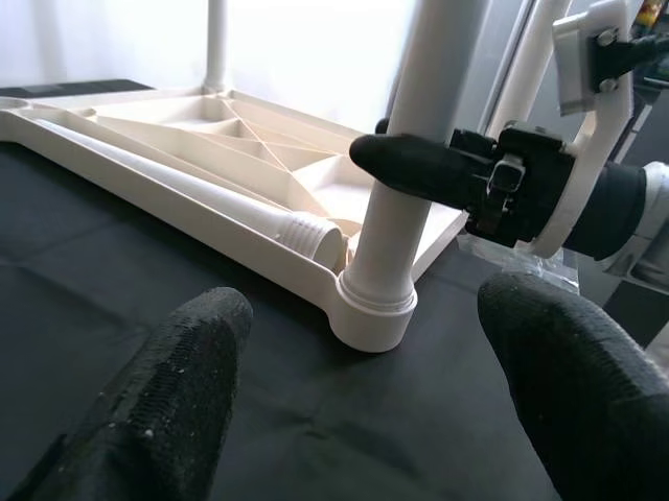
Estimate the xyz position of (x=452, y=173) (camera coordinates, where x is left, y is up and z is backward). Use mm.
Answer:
(-55, 38, -205)

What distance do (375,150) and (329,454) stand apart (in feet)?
0.508

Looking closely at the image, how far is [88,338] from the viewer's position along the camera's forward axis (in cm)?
24.7

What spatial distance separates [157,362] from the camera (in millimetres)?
65

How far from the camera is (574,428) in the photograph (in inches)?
2.61

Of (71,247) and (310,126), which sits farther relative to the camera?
(310,126)

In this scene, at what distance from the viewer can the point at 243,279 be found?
1.048 ft

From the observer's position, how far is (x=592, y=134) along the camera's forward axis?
0.187 meters

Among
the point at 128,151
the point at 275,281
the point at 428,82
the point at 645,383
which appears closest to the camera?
the point at 645,383

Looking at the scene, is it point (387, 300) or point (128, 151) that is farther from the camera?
point (128, 151)

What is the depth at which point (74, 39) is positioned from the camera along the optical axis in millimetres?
721

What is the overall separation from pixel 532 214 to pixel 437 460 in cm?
13.6

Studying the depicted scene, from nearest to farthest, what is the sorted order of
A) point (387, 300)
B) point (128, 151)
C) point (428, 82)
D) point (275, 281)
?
point (428, 82)
point (387, 300)
point (275, 281)
point (128, 151)

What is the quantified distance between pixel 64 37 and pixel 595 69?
0.832 m

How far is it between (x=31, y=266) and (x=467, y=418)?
0.308m

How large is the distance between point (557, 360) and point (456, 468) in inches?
6.98

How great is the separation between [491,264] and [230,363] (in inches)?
14.46

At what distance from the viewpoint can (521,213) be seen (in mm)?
212

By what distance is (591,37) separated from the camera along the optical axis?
0.569 feet

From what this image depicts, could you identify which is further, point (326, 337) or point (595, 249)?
point (326, 337)

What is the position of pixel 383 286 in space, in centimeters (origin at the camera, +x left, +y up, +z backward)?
(-2.6, -2.1, -25.6)

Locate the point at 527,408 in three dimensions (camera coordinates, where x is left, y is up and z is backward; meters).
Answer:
(-0.036, -0.030, -0.080)

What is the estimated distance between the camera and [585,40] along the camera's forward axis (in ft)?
0.573
